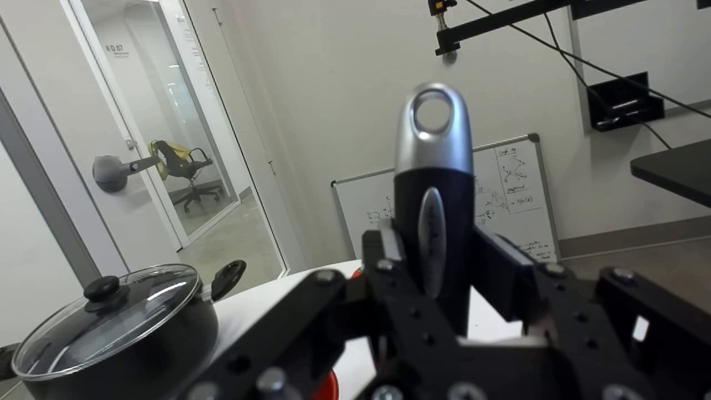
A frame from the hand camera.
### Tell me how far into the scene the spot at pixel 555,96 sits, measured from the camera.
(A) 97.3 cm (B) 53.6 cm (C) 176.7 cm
(C) 176.7 cm

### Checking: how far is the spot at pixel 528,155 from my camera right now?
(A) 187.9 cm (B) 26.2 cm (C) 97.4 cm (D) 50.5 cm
(A) 187.9 cm

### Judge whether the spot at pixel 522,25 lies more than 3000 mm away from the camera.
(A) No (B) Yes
(A) No

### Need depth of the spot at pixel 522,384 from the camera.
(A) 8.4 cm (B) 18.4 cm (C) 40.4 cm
(A) 8.4 cm

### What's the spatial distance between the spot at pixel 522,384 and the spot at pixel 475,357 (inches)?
0.4 in

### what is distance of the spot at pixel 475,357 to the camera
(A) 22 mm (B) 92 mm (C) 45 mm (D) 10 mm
(B) 92 mm

